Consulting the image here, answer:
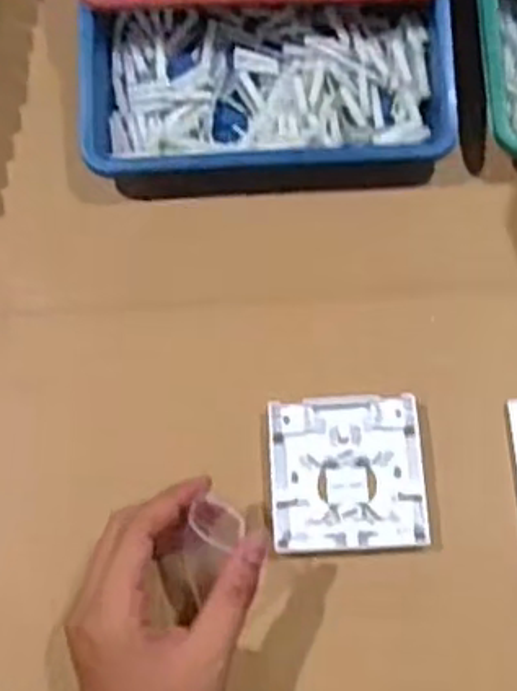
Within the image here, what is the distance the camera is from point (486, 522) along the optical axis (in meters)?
0.51

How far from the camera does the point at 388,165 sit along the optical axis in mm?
585

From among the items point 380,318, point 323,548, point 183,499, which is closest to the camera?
point 183,499

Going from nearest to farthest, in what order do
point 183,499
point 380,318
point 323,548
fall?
1. point 183,499
2. point 323,548
3. point 380,318

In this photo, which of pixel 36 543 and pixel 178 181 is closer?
pixel 36 543

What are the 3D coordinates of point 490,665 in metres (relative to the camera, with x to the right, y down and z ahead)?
(0.126, 0.174, 0.496)

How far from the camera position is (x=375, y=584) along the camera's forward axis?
508 millimetres

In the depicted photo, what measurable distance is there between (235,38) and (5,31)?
17.4 cm

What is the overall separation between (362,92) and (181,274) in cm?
17.0

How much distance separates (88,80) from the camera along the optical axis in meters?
0.58

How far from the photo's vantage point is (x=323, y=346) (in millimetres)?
589

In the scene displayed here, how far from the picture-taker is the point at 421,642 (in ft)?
1.64

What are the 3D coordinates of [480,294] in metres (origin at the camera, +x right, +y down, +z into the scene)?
(0.140, -0.032, 0.567)

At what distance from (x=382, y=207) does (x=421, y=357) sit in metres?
0.11

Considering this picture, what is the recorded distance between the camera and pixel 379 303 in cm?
58.9

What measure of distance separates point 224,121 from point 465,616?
34.2cm

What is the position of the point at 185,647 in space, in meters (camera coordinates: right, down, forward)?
(-0.035, 0.147, 0.446)

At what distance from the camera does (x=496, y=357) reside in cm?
54.7

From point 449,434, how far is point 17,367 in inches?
10.58

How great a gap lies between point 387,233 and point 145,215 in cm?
16.3

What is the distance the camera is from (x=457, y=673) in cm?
49.6

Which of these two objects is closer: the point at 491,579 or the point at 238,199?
the point at 491,579
